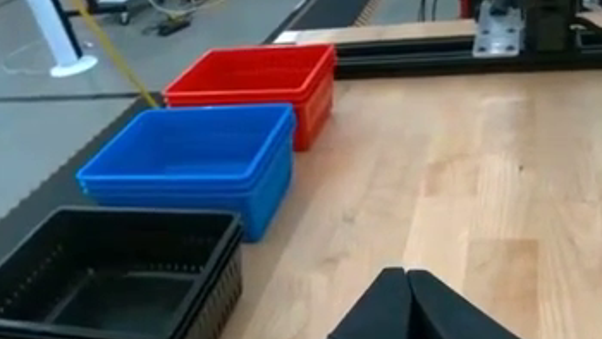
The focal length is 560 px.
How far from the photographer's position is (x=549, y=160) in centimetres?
46.1

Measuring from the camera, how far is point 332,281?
39.7cm

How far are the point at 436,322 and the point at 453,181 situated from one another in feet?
1.33

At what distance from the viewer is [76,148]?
2737mm

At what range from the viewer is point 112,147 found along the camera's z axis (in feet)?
1.61

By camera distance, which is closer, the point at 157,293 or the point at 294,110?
the point at 157,293

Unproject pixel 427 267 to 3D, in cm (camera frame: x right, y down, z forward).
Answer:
(9.0, 7.0, 38.7)

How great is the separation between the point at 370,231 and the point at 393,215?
0.082 feet

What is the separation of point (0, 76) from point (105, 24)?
95.4 centimetres

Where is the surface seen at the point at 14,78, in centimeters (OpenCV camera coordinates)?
(-181.3, -57.3, 376.2)

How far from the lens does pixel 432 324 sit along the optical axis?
78mm

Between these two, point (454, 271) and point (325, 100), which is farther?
point (325, 100)

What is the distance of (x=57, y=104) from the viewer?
328.6 centimetres

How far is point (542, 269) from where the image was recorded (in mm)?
361

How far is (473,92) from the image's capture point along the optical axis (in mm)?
597

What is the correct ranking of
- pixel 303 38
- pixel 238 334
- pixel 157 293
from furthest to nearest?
pixel 303 38
pixel 157 293
pixel 238 334

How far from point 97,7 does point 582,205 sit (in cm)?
467.2

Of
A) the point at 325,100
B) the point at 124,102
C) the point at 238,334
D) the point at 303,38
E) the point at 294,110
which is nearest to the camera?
the point at 238,334

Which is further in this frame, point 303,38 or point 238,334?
point 303,38

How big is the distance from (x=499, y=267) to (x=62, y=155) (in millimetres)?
2648

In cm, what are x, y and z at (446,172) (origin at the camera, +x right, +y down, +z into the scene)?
(12.8, 0.3, 48.0)

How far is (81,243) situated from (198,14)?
4.09 metres

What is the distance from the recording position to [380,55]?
70.7 cm
